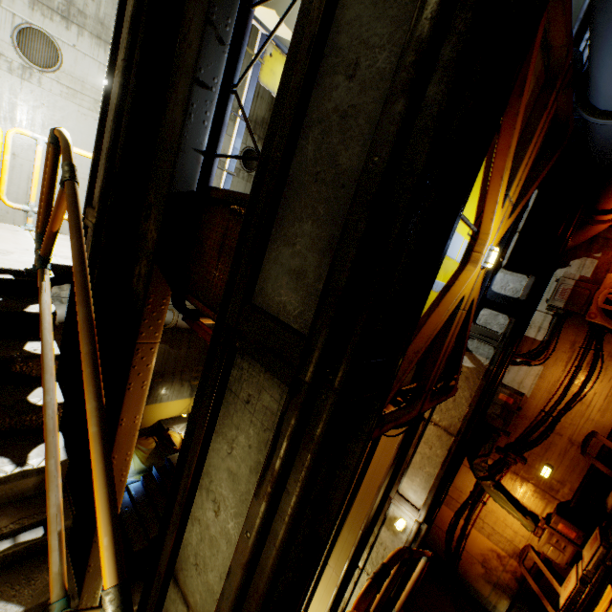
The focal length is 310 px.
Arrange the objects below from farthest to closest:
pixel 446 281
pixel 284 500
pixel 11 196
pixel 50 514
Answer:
pixel 11 196 > pixel 446 281 > pixel 50 514 > pixel 284 500

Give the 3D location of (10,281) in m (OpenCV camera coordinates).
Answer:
(-2.74, -0.23, 2.85)

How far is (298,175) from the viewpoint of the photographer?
1.28 metres

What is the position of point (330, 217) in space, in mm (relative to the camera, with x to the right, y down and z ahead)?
(92, -333, 1151)

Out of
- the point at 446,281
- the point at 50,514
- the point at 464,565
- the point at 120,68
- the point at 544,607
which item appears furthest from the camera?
the point at 464,565

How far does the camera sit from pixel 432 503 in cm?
466

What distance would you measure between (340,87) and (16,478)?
9.89 feet

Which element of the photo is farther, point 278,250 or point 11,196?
point 11,196

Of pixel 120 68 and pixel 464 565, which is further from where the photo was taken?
pixel 464 565

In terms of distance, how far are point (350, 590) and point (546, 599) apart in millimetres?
3549

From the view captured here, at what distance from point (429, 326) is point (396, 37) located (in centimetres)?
194

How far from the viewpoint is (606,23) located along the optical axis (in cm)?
174

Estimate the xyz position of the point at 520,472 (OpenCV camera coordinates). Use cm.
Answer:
(425, 330, 605)

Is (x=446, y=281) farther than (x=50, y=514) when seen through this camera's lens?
Yes

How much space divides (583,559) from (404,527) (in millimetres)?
2698

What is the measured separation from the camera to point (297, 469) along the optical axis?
120cm

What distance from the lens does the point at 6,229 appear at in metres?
4.13

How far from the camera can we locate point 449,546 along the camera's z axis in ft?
22.1

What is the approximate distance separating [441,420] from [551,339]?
3018mm

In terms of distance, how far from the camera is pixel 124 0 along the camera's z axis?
295cm

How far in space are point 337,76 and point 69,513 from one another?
3084mm

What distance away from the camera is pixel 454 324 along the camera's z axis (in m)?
2.80

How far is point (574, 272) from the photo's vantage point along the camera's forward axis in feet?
18.7
